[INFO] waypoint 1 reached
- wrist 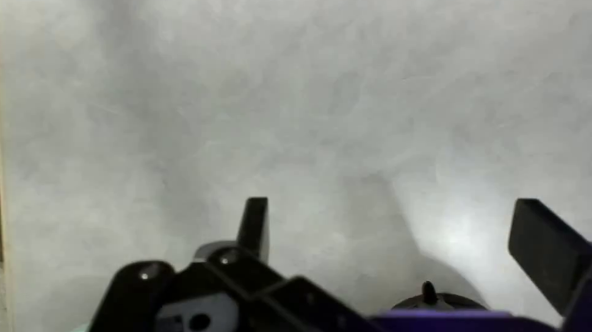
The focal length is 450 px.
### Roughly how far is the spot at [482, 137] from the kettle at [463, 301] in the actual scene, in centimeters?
Just about 18.8 cm.

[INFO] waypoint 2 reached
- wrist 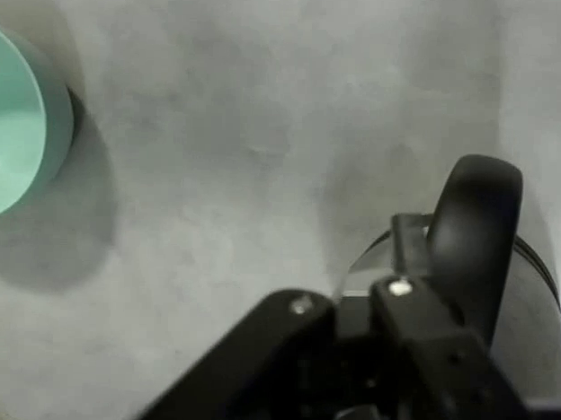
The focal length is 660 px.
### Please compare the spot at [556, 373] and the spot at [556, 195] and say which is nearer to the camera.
Going with the spot at [556, 373].

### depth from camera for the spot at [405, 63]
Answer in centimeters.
Around 46.7 cm.

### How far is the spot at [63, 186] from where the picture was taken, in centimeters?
It's about 59.2 cm away.

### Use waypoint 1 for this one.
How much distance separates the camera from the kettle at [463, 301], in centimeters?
The camera is 50.3 cm from the kettle at [463, 301].

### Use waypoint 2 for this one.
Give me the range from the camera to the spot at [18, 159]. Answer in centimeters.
Depth: 59.4 cm.

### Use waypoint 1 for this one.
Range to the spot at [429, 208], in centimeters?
It's roughly 48.9 cm from the lens.

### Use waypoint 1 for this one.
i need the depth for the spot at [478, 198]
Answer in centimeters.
It's 47.9 cm away.

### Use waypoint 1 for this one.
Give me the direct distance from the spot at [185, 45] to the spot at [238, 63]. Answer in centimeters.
They're about 6.1 cm apart.

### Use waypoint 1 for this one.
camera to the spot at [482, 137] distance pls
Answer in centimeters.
Roughly 46.2 cm from the viewpoint.

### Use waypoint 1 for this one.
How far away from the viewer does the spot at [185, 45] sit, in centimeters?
Maybe 48.2 cm.

